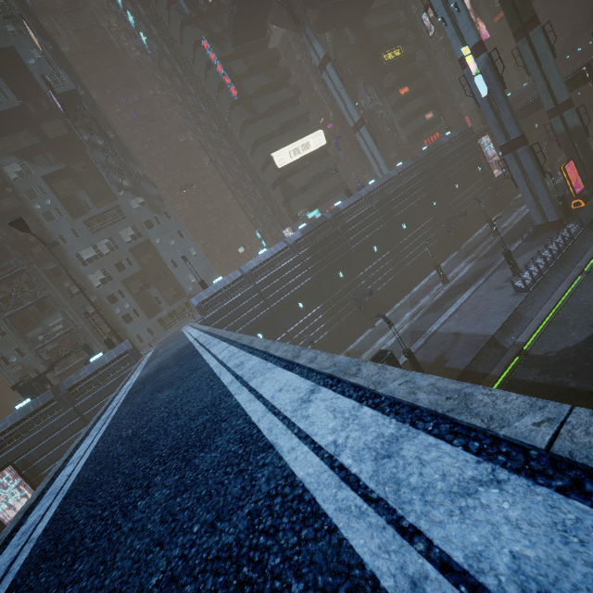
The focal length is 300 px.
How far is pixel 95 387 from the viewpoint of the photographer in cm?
2519

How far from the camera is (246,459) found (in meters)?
2.54

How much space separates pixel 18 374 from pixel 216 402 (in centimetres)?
4262

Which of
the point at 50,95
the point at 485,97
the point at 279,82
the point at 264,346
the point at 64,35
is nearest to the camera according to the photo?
the point at 264,346

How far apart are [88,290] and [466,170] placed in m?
54.1

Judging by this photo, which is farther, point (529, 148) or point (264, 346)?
point (529, 148)

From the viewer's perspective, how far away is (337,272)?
3400 cm

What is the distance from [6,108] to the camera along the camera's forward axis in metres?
32.3

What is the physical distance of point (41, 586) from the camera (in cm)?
261

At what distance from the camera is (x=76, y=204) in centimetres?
3794

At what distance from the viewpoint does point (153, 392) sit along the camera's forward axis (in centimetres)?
786

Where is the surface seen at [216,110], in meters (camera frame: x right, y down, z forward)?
(-12.66, -29.35, 46.84)

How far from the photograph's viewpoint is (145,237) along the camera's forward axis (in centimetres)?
3934

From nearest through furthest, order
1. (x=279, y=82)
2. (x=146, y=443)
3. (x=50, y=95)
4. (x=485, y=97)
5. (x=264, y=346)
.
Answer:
1. (x=146, y=443)
2. (x=264, y=346)
3. (x=485, y=97)
4. (x=50, y=95)
5. (x=279, y=82)

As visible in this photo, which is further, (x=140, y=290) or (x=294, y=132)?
(x=294, y=132)

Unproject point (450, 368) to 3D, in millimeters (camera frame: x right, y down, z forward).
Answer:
(10902, 5075, 20953)

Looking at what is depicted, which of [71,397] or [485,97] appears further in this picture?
[485,97]

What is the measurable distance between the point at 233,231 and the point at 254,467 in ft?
236

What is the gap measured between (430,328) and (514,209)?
28866 mm

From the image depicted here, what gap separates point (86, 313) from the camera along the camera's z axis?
26.9 m

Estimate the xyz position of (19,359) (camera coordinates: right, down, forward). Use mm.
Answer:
(-31308, 7184, 33562)

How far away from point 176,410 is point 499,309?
1028 inches

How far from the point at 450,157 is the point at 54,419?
54.0 metres
